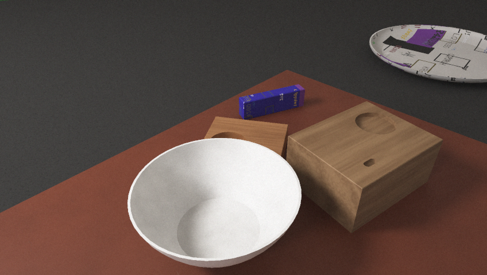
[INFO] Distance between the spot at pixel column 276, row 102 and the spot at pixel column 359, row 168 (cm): 16
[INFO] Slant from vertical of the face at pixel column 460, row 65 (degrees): 90
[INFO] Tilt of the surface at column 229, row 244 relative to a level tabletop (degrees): 0
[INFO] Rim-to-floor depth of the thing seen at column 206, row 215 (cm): 4
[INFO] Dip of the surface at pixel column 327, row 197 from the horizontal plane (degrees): 90
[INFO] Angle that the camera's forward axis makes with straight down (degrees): 54
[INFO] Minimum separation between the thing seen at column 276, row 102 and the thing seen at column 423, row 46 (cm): 15
